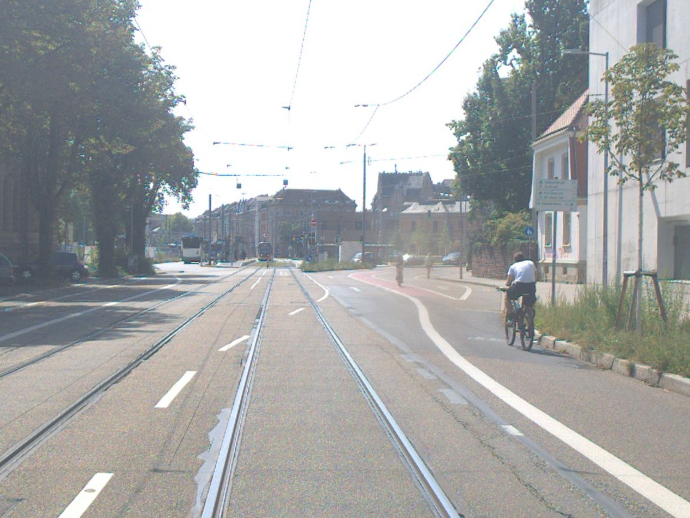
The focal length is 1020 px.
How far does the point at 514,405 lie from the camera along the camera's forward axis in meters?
10.7

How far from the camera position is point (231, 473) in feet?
23.6

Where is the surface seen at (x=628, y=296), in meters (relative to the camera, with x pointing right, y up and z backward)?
(5.04, -0.64, -18.30)

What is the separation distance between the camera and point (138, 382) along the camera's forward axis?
11.7 m

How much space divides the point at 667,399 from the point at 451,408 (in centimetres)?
309

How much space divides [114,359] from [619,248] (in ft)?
83.3

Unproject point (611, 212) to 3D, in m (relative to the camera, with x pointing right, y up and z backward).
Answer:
(9.65, 1.61, -37.22)

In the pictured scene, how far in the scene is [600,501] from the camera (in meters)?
6.50

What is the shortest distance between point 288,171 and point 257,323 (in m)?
41.4

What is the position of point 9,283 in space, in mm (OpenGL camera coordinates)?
(-11933, -835, -35753)

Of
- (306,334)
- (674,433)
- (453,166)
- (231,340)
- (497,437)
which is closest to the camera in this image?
(497,437)

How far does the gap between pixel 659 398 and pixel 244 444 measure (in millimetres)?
5695

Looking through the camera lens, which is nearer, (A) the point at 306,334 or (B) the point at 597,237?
(A) the point at 306,334

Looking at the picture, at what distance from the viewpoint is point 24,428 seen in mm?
8822

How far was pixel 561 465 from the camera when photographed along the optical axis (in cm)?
762

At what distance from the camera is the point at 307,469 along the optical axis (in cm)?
732

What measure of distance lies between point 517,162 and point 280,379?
63.9m

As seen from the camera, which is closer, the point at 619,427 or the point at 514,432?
the point at 514,432

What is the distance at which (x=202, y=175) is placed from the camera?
73744 mm

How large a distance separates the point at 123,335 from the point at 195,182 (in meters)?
56.6

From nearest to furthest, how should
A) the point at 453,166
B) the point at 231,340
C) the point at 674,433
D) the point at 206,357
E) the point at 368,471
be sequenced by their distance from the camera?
the point at 368,471
the point at 674,433
the point at 206,357
the point at 231,340
the point at 453,166

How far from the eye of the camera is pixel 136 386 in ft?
38.0

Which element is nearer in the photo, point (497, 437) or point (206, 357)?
point (497, 437)
